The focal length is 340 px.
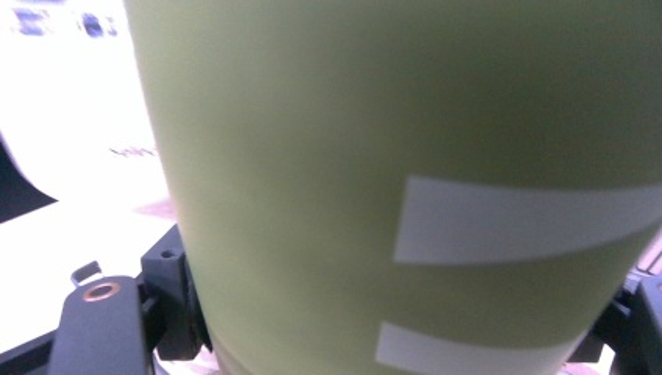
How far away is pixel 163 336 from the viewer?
0.250 ft

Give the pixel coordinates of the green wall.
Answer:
(328,157)

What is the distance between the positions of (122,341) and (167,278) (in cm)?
1.7

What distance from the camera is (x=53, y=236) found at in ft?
1.18

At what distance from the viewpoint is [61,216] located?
1.272 feet

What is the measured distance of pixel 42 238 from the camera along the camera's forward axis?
356 mm

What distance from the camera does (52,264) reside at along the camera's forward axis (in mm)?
327

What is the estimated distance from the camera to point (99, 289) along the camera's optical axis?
6.8cm

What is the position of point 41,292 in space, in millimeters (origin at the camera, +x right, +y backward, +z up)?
(-257, -300, -94)

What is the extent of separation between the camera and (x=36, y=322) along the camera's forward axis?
0.906ft

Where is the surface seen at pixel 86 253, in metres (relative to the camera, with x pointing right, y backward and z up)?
(-0.247, -0.341, -0.068)

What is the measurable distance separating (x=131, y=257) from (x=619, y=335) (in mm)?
377

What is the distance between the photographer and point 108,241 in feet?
1.17
